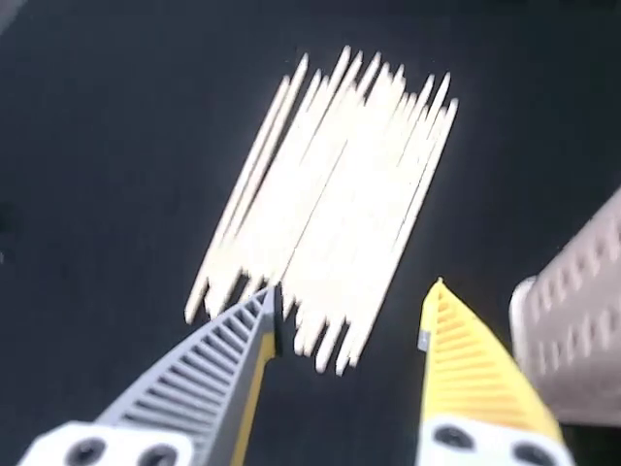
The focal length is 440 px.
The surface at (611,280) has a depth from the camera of 155 mm.
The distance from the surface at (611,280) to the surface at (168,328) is 226 mm.
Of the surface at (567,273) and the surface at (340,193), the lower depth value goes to the surface at (567,273).
